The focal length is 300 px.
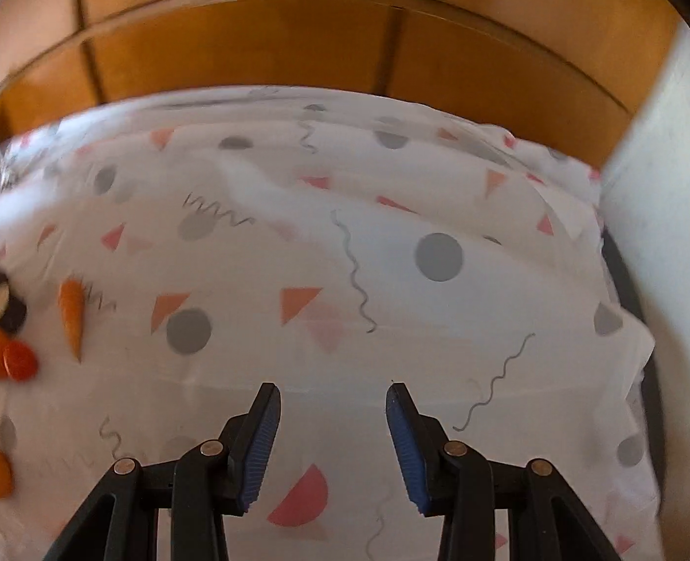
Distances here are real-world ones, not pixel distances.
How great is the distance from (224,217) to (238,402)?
0.137 metres

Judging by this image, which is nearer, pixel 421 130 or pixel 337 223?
pixel 337 223

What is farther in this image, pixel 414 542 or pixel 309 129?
pixel 309 129

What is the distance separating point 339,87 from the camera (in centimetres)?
30.8

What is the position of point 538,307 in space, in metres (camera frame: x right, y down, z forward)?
(0.130, 0.015, 0.172)

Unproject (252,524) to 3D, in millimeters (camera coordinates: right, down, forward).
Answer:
(-46, 122, 110)

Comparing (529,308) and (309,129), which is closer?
(529,308)

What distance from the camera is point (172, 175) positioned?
227 millimetres

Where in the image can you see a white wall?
[672,262]

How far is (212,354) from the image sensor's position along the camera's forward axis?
157 millimetres

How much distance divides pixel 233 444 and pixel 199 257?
0.153m

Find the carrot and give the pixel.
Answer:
(71, 313)

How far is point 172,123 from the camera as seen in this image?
25.9cm

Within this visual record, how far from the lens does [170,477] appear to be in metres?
0.059

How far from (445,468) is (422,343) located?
0.371ft

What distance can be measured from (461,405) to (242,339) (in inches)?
5.32

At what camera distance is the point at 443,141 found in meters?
0.306

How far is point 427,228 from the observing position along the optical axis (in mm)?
183

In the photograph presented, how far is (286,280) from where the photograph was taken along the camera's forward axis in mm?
191
